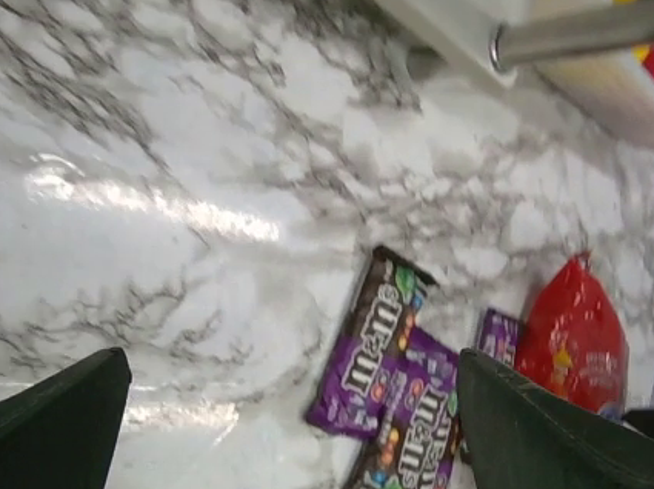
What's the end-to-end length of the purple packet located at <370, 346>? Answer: 12.3 centimeters
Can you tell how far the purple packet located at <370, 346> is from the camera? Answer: 38.9 centimeters
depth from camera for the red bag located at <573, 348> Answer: 50.5 centimeters
